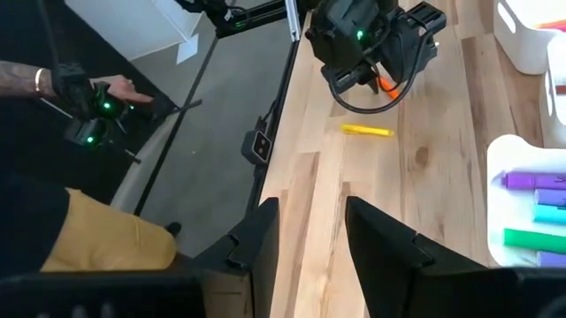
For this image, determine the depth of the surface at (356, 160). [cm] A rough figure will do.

44 cm

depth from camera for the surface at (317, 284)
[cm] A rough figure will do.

37 cm

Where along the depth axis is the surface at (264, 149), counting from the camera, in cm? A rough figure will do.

50 cm

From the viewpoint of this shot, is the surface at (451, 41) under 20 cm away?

no

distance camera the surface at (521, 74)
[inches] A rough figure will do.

16 in

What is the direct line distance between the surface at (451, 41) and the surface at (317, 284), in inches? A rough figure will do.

17 in

